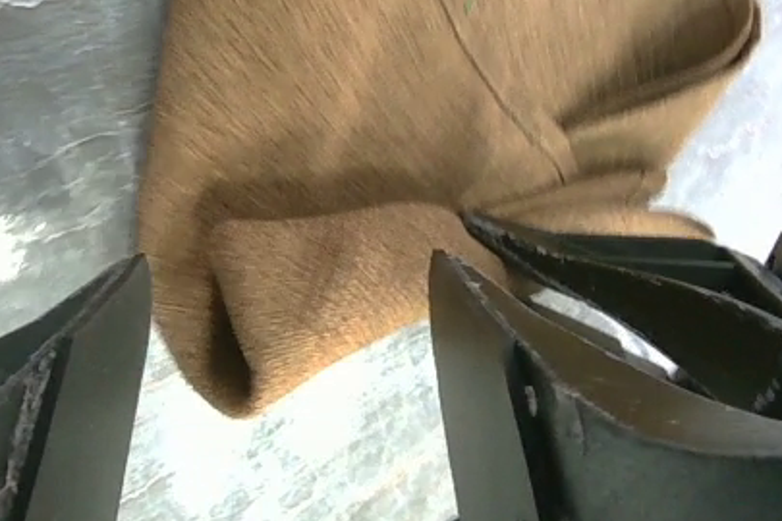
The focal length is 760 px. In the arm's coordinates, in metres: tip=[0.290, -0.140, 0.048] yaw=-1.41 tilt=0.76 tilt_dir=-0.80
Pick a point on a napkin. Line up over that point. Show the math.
Napkin: at (248, 332)
Where the gripper would land: (181, 196)
Gap right in the image ≈ 0.002 m
Gap up in the image ≈ -0.027 m
Image right, in the arm's axes = (cos(yaw), sin(yaw)) = (cos(-1.41), sin(-1.41)) = (0.160, -0.987)
Image up, in the arm's axes = (-sin(yaw), cos(yaw)) = (0.987, 0.160)
Move = gap right × image right + gap up × image up = 0.002 × (0.160, -0.987) + (-0.027) × (0.987, 0.160) = (-0.026, -0.006) m
New position = tip + move = (0.290, -0.140) + (-0.026, -0.006) = (0.264, -0.146) m
Length of the move = √((-0.026)² + (-0.006)²) = 0.027 m
Lined up already (within 0.02 m)? 0.027 ≥ 0.02, so no
